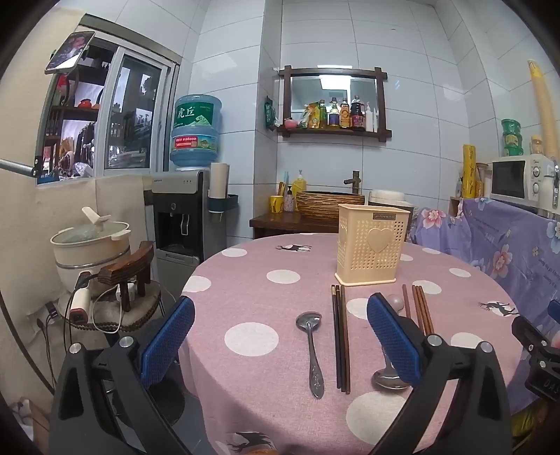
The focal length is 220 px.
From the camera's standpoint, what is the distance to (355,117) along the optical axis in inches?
44.83

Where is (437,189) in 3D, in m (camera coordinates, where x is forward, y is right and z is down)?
(1.191, 1.099, -0.315)

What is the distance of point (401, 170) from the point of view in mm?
1242

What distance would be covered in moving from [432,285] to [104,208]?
47.00 inches

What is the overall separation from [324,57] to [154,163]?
1386mm

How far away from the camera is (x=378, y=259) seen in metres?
0.397

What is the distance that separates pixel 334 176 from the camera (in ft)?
4.518

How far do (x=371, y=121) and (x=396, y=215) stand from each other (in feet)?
3.609

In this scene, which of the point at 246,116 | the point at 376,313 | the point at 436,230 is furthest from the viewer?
the point at 246,116

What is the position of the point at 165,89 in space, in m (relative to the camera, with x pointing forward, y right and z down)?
(0.919, -0.686, -0.860)

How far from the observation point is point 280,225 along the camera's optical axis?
41.64 inches

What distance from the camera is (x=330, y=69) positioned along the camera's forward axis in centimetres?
114.3

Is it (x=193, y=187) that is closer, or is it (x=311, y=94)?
(x=193, y=187)

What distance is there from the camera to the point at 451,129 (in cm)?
104.2

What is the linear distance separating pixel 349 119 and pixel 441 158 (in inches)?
28.49

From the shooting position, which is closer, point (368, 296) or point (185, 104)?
point (368, 296)

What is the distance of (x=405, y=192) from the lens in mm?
1267

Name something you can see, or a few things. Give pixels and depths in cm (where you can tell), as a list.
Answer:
- metal spoon [312, 347]: 23.7 cm
- basin [329, 207]: 101.3 cm
- cream perforated utensil holder [371, 245]: 38.5 cm
- pot [91, 245]
- water dispenser [186, 214]
- pink dotted round table [252, 291]: 38.2 cm
